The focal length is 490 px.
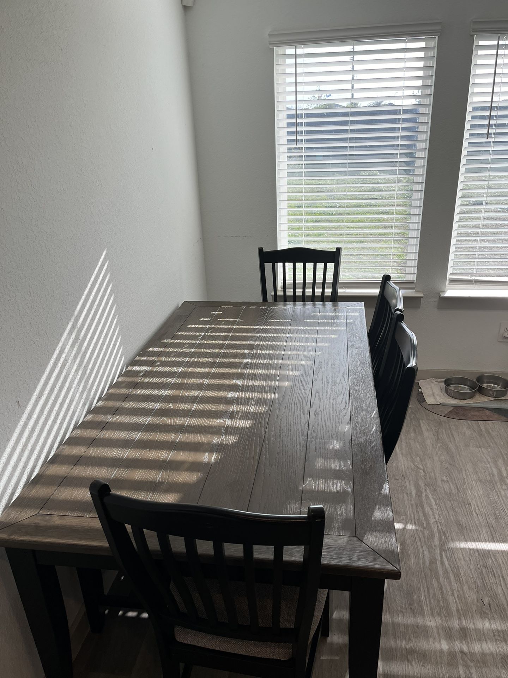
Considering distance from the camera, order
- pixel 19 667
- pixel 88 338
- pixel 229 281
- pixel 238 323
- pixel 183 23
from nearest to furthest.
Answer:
1. pixel 19 667
2. pixel 88 338
3. pixel 238 323
4. pixel 183 23
5. pixel 229 281

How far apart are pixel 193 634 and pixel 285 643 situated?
0.72 feet

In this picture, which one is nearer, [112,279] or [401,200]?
[112,279]

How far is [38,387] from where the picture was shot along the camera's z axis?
55.2 inches

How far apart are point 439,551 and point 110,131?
205cm

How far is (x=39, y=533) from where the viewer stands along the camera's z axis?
114 centimetres

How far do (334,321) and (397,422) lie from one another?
3.02 feet

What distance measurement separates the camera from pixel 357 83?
9.18 ft

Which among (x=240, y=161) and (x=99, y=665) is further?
(x=240, y=161)

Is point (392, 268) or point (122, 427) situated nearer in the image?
point (122, 427)

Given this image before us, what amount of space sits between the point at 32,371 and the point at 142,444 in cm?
37

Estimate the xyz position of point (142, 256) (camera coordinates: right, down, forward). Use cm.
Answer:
(-49, -36, 217)

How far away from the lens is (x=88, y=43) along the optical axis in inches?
65.7

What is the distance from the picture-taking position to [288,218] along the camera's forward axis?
3.14m

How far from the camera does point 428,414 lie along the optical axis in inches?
114

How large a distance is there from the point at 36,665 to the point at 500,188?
124 inches

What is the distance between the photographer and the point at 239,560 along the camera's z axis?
3.46 ft

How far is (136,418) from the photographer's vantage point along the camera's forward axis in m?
1.58

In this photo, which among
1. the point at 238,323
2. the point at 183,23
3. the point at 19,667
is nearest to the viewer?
the point at 19,667

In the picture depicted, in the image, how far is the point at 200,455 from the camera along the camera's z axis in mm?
1377

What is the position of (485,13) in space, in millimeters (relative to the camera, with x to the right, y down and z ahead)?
(1217, -1703, 2576)

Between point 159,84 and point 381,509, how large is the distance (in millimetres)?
2187

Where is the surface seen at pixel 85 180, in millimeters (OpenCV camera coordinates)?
(-569, -535, 1660)
